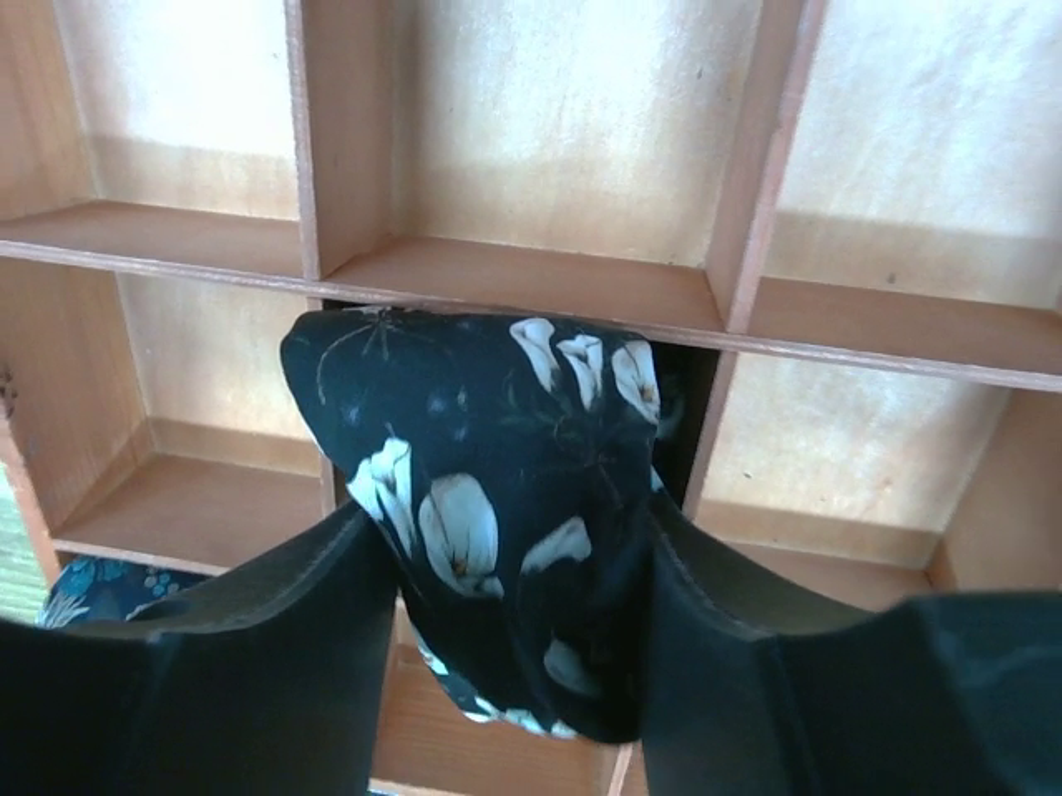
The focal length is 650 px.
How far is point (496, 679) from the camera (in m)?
0.114
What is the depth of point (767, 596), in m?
0.078
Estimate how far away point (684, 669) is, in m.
0.082
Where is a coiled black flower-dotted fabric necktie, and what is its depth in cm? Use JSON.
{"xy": [488, 438], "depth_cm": 10.3}
